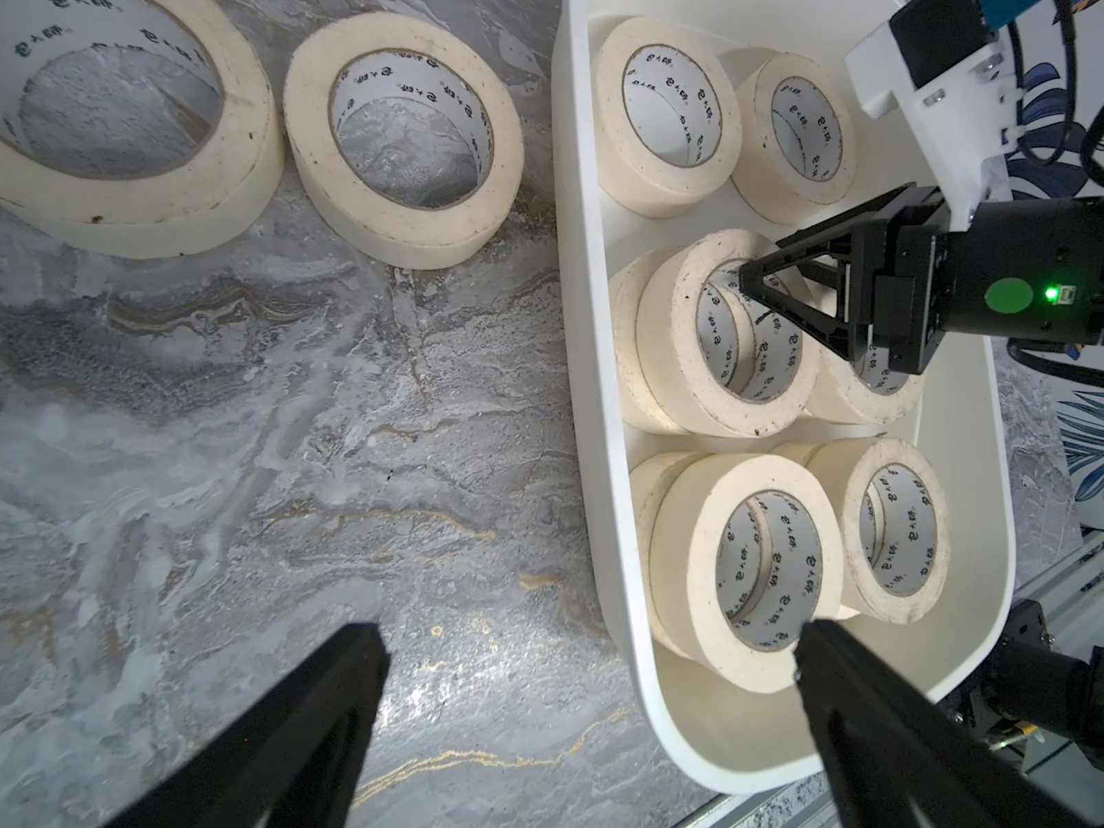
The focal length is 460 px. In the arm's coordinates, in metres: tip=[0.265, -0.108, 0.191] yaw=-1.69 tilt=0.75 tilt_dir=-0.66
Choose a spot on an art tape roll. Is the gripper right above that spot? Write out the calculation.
Art tape roll: pixel (888, 504)
Spot straight below the gripper: (449, 533)
Gap right in the image ≈ 0.303 m
Gap up in the image ≈ 0.007 m
Image right, in the arm's axes = (cos(yaw), sin(yaw)) = (cos(-1.69), sin(-1.69)) = (-0.119, -0.993)
Image up, in the arm's axes = (-sin(yaw), cos(yaw)) = (0.993, -0.119)
Move = gap right × image right + gap up × image up = 0.303 × (-0.119, -0.993) + 0.007 × (0.993, -0.119) = (-0.029, -0.302) m
Target = tip + move = (0.265, -0.108) + (-0.029, -0.302) = (0.236, -0.410) m
Length of the move = √((-0.029)² + (-0.302)²) = 0.303 m
Lined up (within 0.02 m)? 0.303 ≥ 0.02, so no
